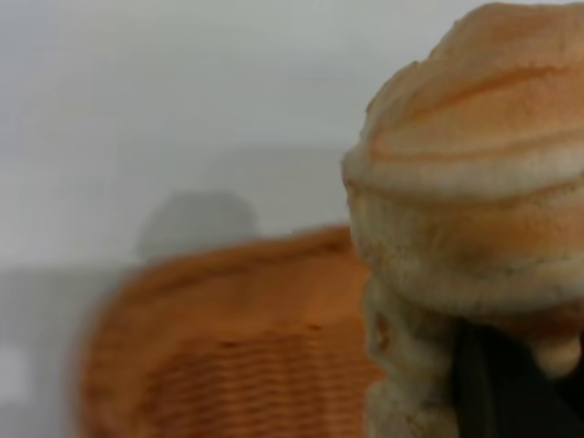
Checking: how far is the spot at pixel 166,318 from the spot at pixel 114,309?
[a] 0.038 m
[b] 0.092 m
[c] 0.025 m
[d] 0.059 m
-> [c] 0.025 m
Checking: how far is the spot at pixel 166,318 from my camera right now?
[a] 0.274 m
[b] 0.466 m
-> [a] 0.274 m
Depth of the spot at pixel 114,309 from the viewer?
[a] 0.084 m
[b] 0.124 m
[c] 0.182 m
[d] 0.268 m
-> [d] 0.268 m
camera to the spot at pixel 82,134 distance pls
[a] 0.469 m
[b] 0.278 m
-> [b] 0.278 m
What depth would a depth sensor at the camera report for the spot at pixel 167,220?
[a] 0.147 m
[b] 0.287 m
-> [b] 0.287 m
How far away does the spot at pixel 66,172 sit from the point where this was shot?
[a] 0.271 m
[b] 0.509 m
-> [a] 0.271 m
Can you tell how far the spot at pixel 21,158 is from the camera?
[a] 0.104 m
[b] 0.166 m
[c] 0.264 m
[d] 0.421 m
-> [c] 0.264 m
Q: distance between the spot at pixel 167,220 and the spot at pixel 82,134?
[a] 0.040 m
[b] 0.058 m
-> [b] 0.058 m
